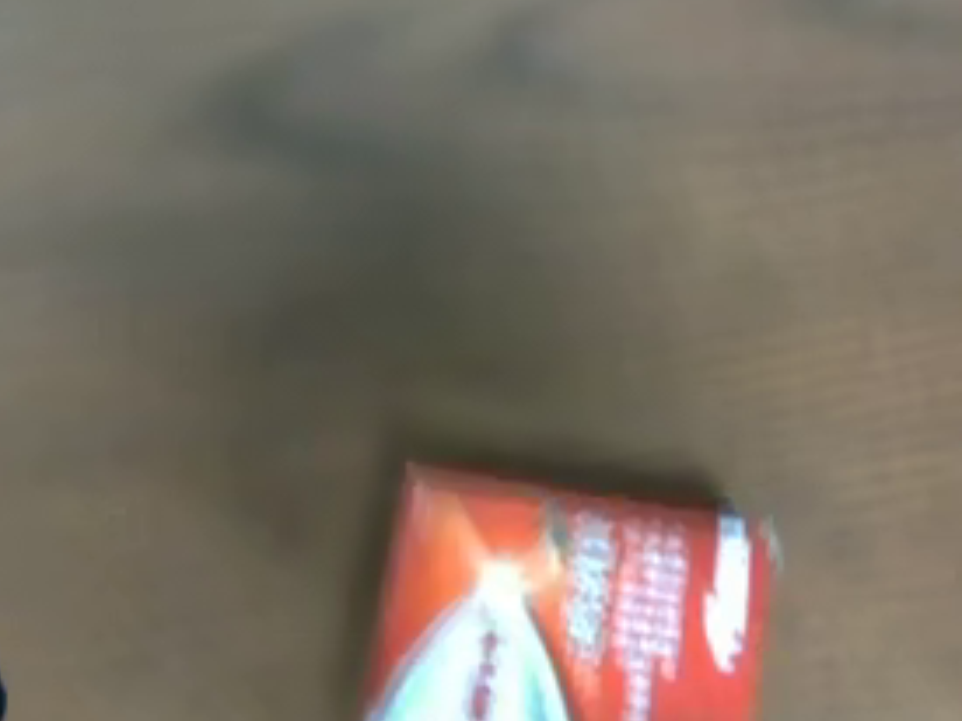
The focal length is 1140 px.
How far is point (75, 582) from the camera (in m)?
0.30
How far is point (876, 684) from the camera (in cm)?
28.0
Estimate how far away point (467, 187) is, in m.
0.35
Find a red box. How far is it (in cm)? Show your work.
Location: (571, 600)
Edges: (375, 632), (753, 685)
Span in pixels = √((753 - 375)² + (685 - 632)²) = 382 px
True span ≈ 8.5 cm
Distance from the camera = focal length × true span / span in pixels = 1140 × 8.5 / 382 = 25.4 cm
